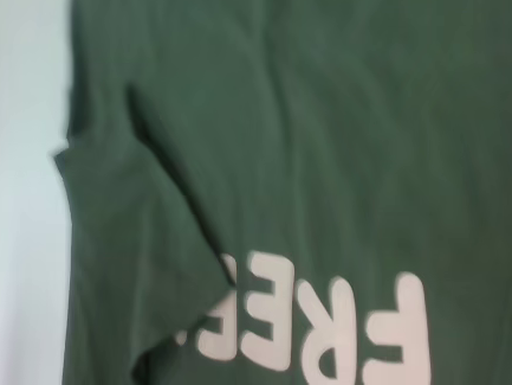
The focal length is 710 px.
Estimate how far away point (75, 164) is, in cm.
52.9
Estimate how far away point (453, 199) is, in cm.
27.9
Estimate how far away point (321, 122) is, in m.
0.343
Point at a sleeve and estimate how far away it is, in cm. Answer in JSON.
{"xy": [148, 275], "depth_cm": 43.7}
